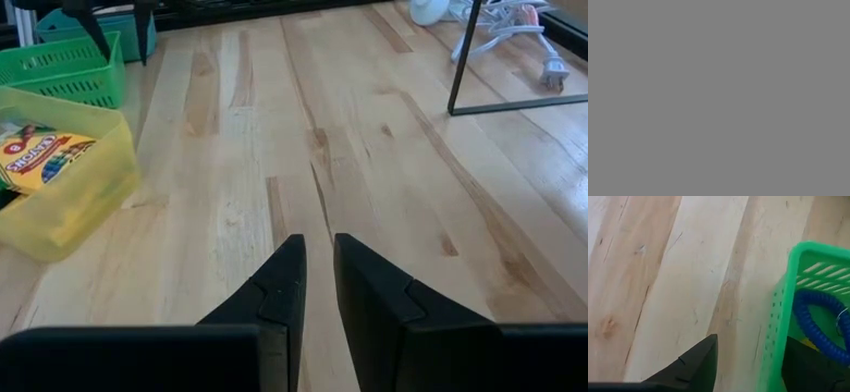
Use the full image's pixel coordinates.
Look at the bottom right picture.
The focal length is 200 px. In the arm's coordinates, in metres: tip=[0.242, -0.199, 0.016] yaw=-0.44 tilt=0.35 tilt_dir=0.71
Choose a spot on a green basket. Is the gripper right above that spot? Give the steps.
Green basket: pixel (820, 268)
Going straight down, the gripper lands at: (738, 332)
Gap right in the image ≈ 0.036 m
Gap up in the image ≈ 0.039 m
Image right, in the arm's axes = (cos(yaw), sin(yaw)) = (cos(-0.44), sin(-0.44)) = (0.905, -0.426)
Image up, in the arm's axes = (-sin(yaw), cos(yaw)) = (0.426, 0.905)
Move = gap right × image right + gap up × image up = 0.036 × (0.905, -0.426) + 0.039 × (0.426, 0.905) = (0.049, 0.020) m
New position = tip + move = (0.242, -0.199) + (0.049, 0.020) = (0.291, -0.179) m
Length of the move = √(0.049² + 0.020²) = 0.053 m
Lined up (within 0.02 m)? 0.053 ≥ 0.02, so no
